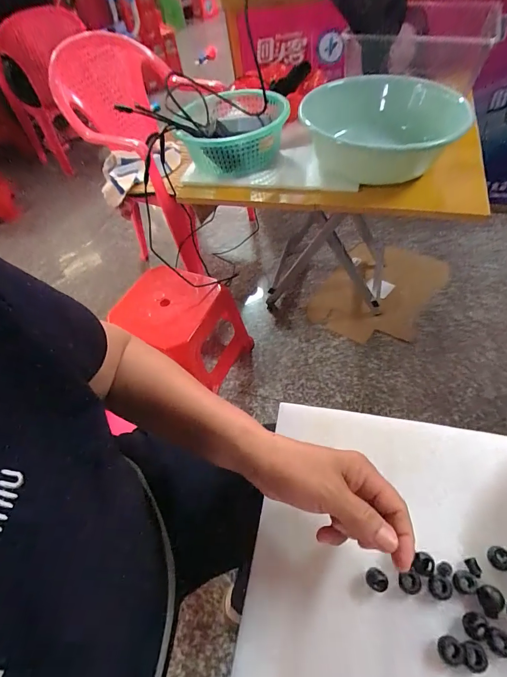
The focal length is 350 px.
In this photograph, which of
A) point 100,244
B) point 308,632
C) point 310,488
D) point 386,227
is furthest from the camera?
point 100,244

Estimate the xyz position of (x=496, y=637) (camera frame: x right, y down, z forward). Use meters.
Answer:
(0.185, 0.227, 0.269)

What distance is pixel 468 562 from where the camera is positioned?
299mm

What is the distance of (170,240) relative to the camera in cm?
169.7

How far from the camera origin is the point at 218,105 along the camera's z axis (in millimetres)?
849

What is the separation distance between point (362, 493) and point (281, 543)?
0.366 feet

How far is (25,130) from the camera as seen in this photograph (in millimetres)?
2151

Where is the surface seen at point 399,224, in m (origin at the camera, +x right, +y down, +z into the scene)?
(0.580, -0.455, 1.408)

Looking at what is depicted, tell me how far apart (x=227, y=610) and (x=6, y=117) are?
2.68m

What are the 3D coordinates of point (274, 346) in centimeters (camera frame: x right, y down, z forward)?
(6.5, 2.6, 110.0)

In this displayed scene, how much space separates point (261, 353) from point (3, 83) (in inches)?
84.75

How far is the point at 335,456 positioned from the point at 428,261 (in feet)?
4.06

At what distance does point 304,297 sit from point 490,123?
2.966 ft

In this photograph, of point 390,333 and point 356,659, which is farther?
point 390,333

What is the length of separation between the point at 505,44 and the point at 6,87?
7.387 feet

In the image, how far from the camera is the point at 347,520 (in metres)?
0.26

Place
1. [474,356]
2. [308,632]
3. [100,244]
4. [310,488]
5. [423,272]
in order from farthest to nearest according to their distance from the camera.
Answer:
[100,244], [423,272], [474,356], [308,632], [310,488]

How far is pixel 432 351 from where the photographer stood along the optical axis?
105.2 cm

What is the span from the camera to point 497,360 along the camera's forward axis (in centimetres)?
101.7

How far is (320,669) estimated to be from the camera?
28.1cm

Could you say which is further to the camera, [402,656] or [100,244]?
[100,244]

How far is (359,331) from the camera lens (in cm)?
114.5

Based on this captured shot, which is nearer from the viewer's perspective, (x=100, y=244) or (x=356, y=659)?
(x=356, y=659)
